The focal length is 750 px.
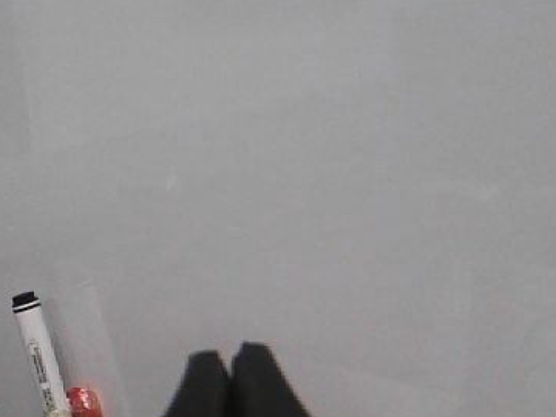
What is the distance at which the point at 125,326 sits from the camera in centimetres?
41.4

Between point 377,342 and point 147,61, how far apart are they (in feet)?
0.53

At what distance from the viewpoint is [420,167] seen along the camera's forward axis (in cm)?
27.5

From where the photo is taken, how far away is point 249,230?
336 mm

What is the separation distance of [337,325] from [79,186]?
0.557 ft

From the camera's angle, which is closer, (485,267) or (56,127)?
(485,267)

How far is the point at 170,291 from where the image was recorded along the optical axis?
0.38 m

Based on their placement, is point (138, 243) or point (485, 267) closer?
point (485, 267)

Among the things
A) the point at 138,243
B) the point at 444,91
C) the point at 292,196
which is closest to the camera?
the point at 444,91

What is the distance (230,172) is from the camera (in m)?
0.33

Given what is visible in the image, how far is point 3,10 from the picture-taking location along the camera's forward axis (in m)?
0.41

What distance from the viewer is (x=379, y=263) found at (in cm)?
29.9

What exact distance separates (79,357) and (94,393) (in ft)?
0.07

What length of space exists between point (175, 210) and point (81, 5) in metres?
0.11

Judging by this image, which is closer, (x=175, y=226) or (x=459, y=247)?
(x=459, y=247)

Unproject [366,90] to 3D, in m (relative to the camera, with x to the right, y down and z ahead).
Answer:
(0.032, -0.043, 0.279)

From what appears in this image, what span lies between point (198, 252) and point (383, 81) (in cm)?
13.4

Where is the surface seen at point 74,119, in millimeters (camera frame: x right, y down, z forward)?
(-107, -47, 394)

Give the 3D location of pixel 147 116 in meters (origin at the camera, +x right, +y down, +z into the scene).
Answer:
(-0.062, -0.044, 0.357)

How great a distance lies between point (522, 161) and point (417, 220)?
1.81 inches

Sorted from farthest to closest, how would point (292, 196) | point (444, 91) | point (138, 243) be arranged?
point (138, 243) > point (292, 196) > point (444, 91)

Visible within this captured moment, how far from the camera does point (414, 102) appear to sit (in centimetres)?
26.8

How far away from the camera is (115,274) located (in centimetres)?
40.8
